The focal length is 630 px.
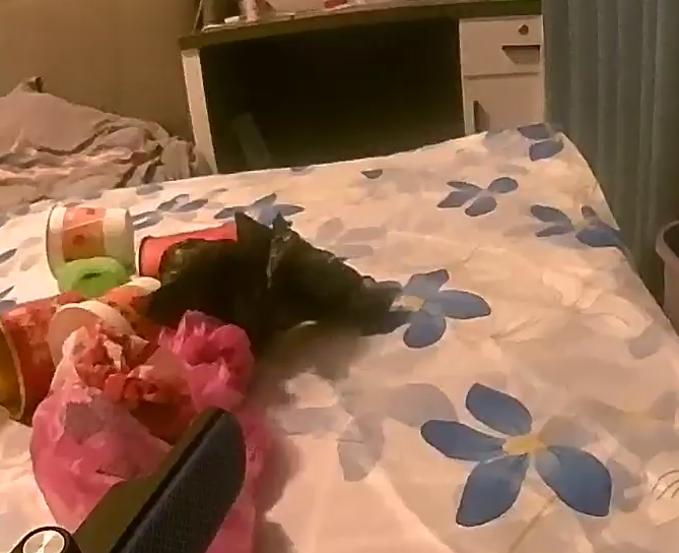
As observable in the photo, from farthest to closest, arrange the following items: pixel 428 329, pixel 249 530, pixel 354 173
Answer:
1. pixel 354 173
2. pixel 428 329
3. pixel 249 530

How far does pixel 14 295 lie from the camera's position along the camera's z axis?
587 millimetres

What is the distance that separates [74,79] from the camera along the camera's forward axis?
1.877 m

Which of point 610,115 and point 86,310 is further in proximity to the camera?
point 610,115

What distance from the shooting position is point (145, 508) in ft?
0.279

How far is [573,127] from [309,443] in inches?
41.38

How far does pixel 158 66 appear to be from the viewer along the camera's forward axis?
1.826 m

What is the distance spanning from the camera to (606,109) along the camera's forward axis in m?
0.925

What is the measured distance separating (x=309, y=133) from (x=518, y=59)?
27.64 inches

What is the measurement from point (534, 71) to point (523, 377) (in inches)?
50.32

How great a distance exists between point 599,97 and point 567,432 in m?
0.832

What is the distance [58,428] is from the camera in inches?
9.48

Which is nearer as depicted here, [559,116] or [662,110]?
[662,110]

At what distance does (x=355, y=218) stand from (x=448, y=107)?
110.5 centimetres

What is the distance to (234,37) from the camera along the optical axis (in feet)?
4.997

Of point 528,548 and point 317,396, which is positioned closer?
point 528,548

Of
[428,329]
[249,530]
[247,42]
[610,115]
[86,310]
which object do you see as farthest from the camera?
[247,42]

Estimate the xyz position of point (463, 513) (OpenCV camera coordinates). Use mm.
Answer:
(53, 111, 274)

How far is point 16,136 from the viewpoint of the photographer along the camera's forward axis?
5.657ft

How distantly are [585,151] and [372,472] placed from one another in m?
0.967

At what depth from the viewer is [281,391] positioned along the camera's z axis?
387mm

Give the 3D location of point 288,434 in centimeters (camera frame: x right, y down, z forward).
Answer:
(-3.1, 8.8, 34.9)

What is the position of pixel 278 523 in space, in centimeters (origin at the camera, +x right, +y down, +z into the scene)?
(-3.4, 11.8, 28.9)
